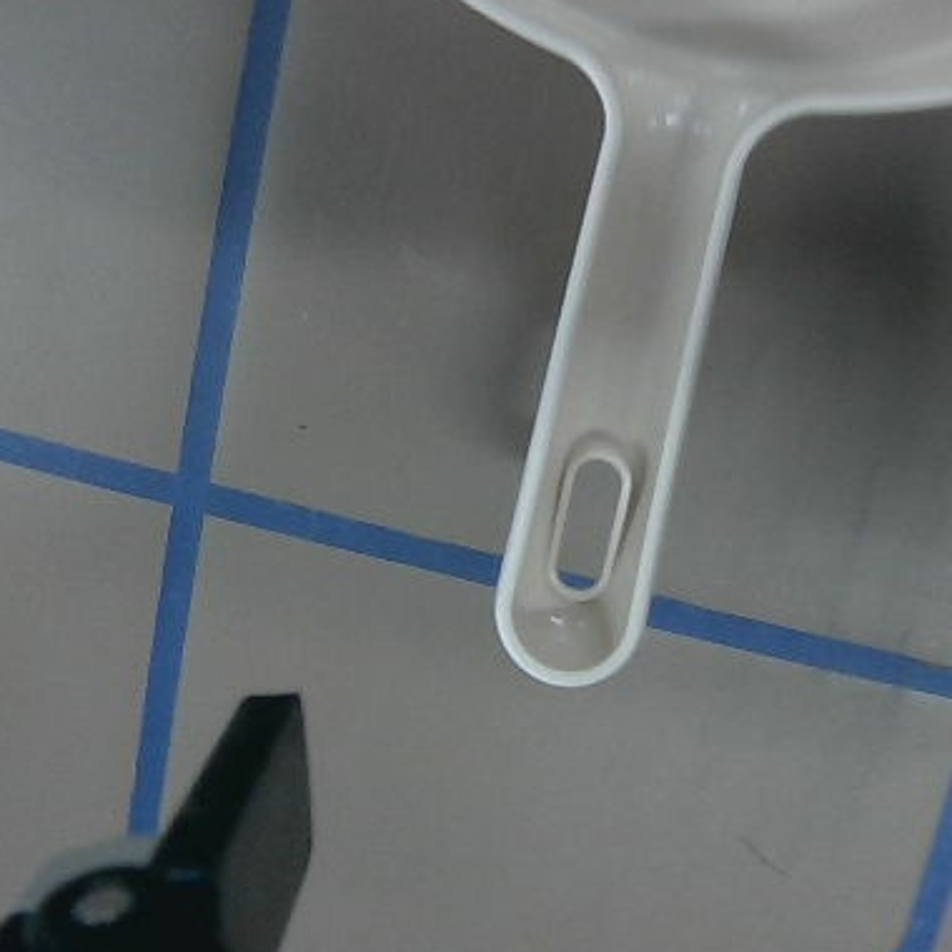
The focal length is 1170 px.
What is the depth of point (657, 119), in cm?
26.3
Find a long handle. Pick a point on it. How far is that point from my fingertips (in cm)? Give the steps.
Where the fingertips would meet: at (655, 707), depth ≈ 15.9 cm
Long handle: at (620, 377), depth ≈ 25.7 cm
Forward = object depth - fingertip depth = 25.7 - 15.9 = 9.8 cm
Right of the fingertips ≈ -0.1 cm
Down from the fingertips ≈ -4.9 cm
Total distance = √(forward² + right² + down²) = √(9.8² + (-0.1)² + (-4.9)²) = 11.0 cm
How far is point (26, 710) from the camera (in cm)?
35.9
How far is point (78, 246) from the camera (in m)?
0.326
